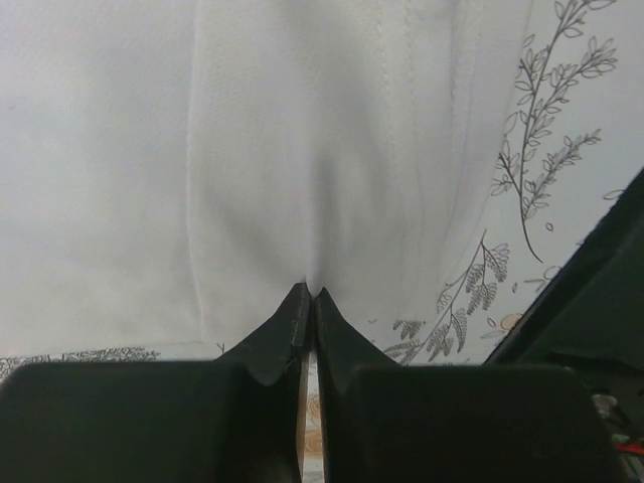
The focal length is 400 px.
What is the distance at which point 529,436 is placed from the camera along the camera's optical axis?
30 mm

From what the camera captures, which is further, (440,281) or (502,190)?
(440,281)

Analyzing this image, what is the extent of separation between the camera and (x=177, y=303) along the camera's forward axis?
6.20 inches

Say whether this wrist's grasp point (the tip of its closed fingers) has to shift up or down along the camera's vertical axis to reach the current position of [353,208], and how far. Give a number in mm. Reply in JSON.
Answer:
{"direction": "up", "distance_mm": 30}

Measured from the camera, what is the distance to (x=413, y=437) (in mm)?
30

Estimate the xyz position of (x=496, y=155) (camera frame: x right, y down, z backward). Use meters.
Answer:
(0.058, -0.028, -0.125)

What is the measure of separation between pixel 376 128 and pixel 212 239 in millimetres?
68

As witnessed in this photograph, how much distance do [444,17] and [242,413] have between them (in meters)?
0.107

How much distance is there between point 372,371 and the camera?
33mm

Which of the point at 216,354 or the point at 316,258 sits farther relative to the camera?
the point at 216,354

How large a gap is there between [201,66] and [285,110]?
2.5 centimetres

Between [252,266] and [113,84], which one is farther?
[252,266]

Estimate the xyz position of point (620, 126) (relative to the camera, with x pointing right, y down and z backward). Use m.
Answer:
(0.093, -0.036, -0.119)

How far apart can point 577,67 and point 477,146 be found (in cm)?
3.2

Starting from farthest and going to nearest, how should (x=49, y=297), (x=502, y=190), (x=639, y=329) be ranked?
(x=639, y=329) > (x=49, y=297) > (x=502, y=190)

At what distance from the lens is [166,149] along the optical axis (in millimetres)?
122

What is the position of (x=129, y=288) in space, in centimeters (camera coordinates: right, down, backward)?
(-7.2, 1.7, -15.2)

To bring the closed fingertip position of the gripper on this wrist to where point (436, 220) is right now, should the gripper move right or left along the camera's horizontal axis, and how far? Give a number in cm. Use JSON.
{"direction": "right", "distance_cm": 4.5}

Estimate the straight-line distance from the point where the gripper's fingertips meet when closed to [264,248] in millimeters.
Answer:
25

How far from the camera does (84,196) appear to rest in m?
0.130

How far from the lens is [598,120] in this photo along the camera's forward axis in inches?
4.63

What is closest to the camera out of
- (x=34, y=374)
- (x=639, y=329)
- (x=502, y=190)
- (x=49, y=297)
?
(x=34, y=374)

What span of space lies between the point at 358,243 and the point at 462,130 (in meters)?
0.050

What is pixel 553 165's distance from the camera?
12.7 cm

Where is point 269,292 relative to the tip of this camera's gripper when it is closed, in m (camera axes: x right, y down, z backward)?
(-0.016, 0.001, -0.007)

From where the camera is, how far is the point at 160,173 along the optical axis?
4.99 inches
